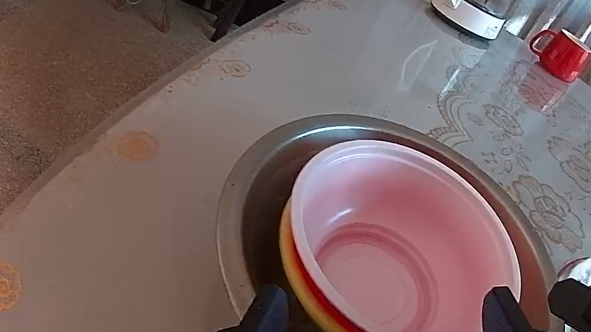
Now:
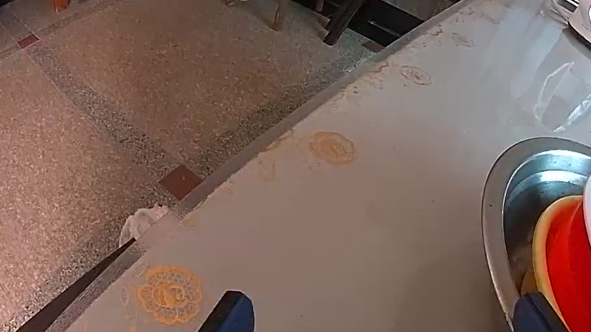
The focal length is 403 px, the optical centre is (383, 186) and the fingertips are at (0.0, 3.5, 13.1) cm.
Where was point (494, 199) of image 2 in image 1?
[238, 182]
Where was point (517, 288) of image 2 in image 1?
[252, 280]
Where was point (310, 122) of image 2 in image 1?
[123, 123]
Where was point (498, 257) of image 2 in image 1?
[230, 244]
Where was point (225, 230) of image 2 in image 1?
[40, 229]
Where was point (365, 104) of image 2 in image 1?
[176, 101]
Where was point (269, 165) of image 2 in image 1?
[81, 168]
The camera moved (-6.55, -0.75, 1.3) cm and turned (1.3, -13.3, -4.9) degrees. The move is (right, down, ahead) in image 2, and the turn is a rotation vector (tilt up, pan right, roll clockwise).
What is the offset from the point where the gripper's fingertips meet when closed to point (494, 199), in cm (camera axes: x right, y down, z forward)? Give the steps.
Same point in image 1: (238, 182)
Lens distortion: small
Corrected for the turn = (238, 182) rotated by (-1.3, 13.3, 4.9) degrees = (338, 183)
Disparity in x = 338 - 494 = -156 px
Pixels from centre = 338 - 383 = -45 px
Depth = (focal length · move right - pixels from centre · move ahead) / disparity = (403 · (-6.55) - (-45) · 1.3) / (-156) = (-2639.65 - (-58.5)) / (-156) = -2581.15 / (-156) = 16.5 cm
Right of the camera ≈ 4.7 cm
Down from the camera ≈ 0.5 cm
From the fingertips = (right, down, depth) - fingertips = (4.7, 0.5, 16.5) - (0.0, 3.5, 13.1) = (4.7, -3.0, 3.4) cm
Would closing now pinch that exact spot? no
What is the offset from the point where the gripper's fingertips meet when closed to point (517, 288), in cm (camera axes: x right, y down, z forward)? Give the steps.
Same point in image 1: (252, 280)
Lens distortion: too large to triangulate
Depth by eye ≈ 15.2 cm
Right of the camera ≈ 5.4 cm
Down from the camera ≈ 4.1 cm
From the fingertips = (right, down, depth) - fingertips = (5.4, 4.1, 15.2) - (0.0, 3.5, 13.1) = (5.4, 0.6, 2.1) cm
Would closing now pinch that exact spot? no
